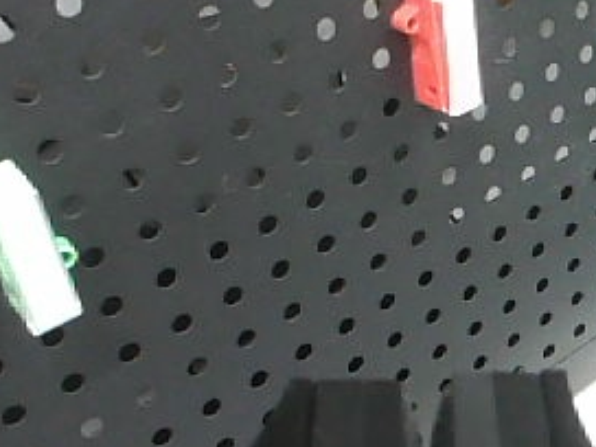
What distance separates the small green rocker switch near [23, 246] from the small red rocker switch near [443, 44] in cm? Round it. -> 12 cm
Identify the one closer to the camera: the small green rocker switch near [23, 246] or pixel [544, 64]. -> the small green rocker switch near [23, 246]
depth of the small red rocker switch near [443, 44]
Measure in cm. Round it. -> 29 cm
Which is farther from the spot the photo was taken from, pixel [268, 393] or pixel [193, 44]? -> pixel [268, 393]
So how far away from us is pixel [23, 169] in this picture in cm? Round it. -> 27 cm
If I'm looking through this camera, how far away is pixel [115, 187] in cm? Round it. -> 28 cm
